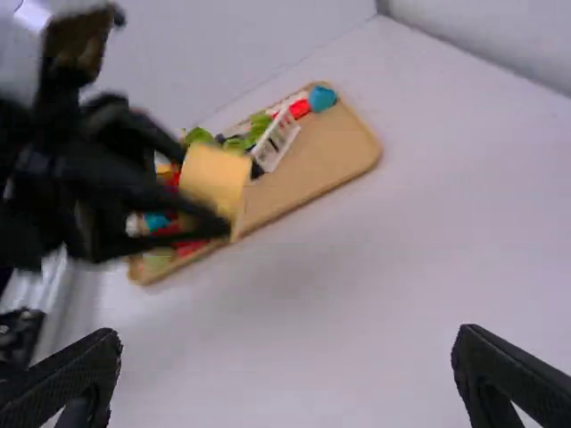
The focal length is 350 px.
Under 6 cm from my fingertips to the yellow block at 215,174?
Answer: Nope.
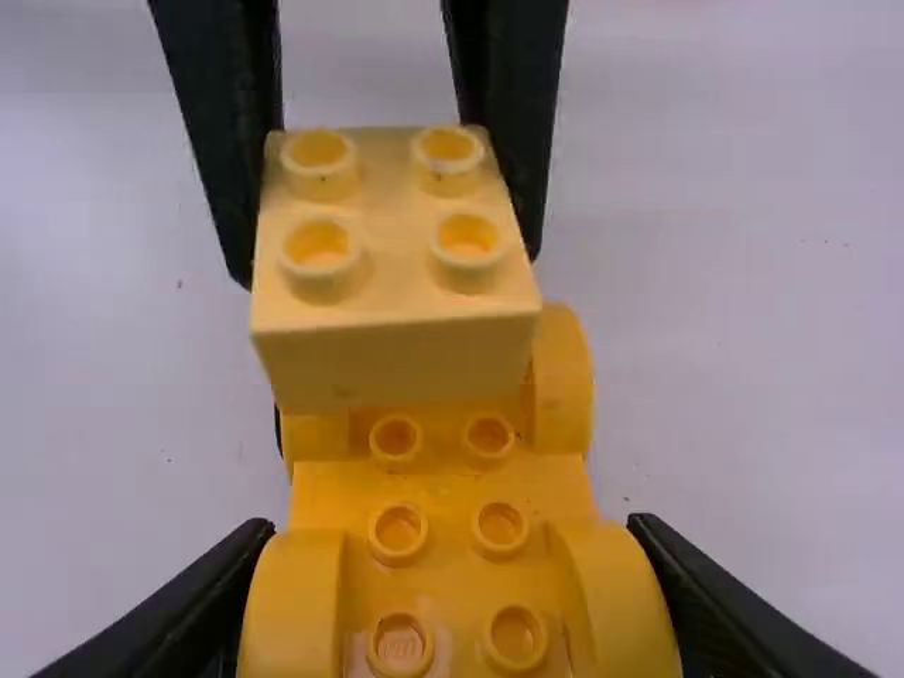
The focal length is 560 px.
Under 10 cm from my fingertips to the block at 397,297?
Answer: Yep.
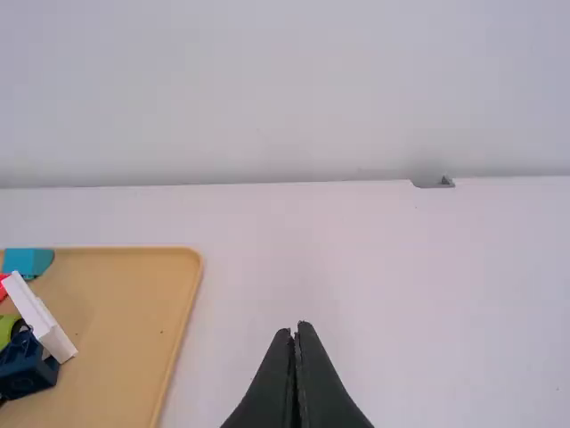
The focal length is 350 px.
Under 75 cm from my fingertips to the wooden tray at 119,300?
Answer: Yep.
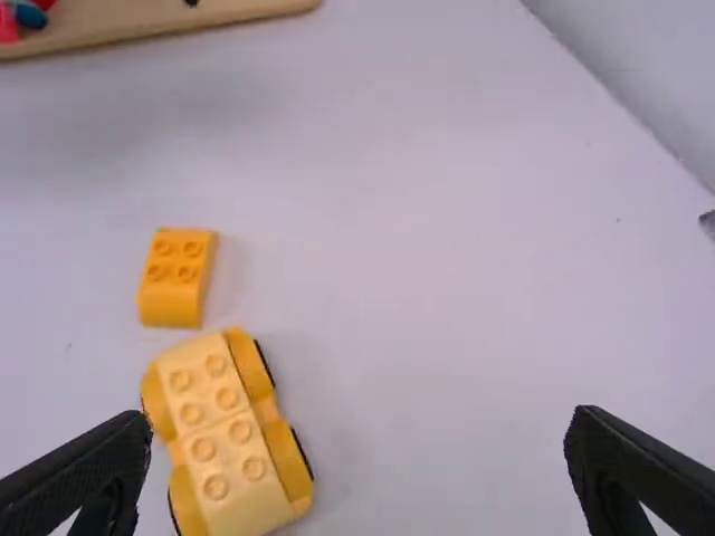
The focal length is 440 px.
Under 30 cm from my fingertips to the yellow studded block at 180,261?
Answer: Yep.
